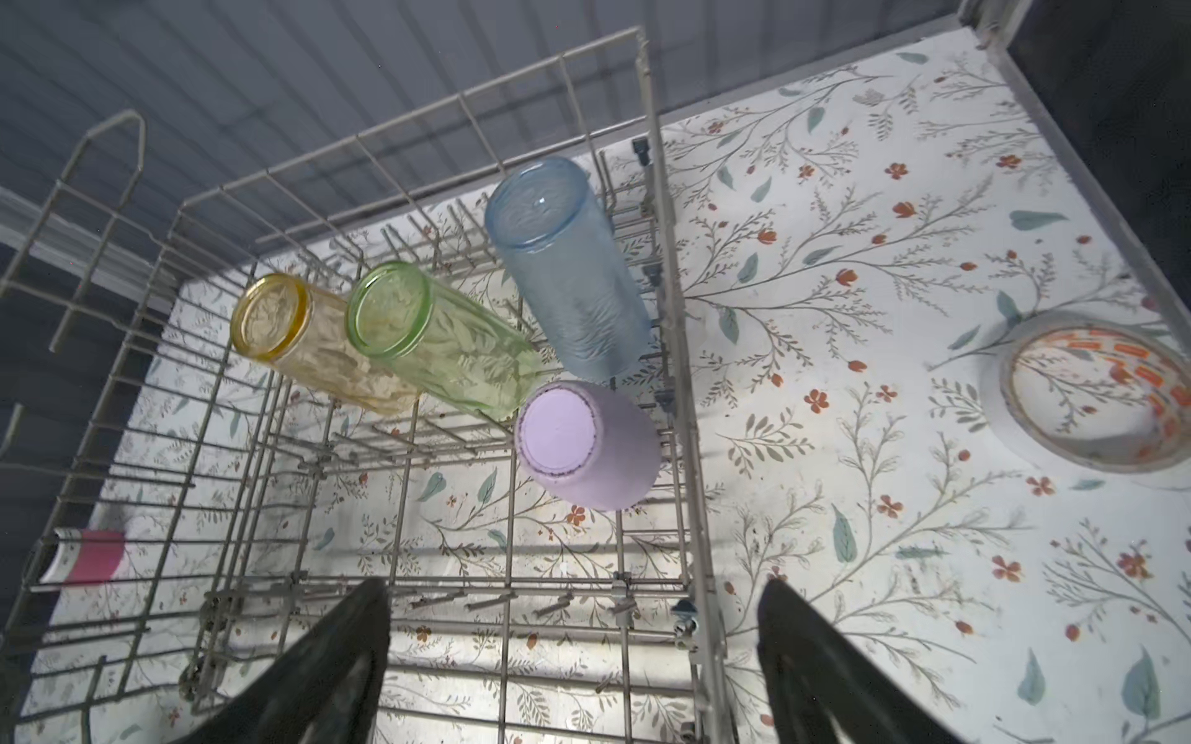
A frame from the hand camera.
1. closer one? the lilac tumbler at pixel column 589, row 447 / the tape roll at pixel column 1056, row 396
lilac tumbler
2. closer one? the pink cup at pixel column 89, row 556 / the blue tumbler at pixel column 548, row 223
blue tumbler
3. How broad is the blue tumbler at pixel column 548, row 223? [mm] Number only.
66
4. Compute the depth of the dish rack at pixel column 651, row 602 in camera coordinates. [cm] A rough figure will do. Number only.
31
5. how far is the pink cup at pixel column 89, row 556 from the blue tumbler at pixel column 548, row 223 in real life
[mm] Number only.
683
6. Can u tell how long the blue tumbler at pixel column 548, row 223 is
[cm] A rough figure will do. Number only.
16
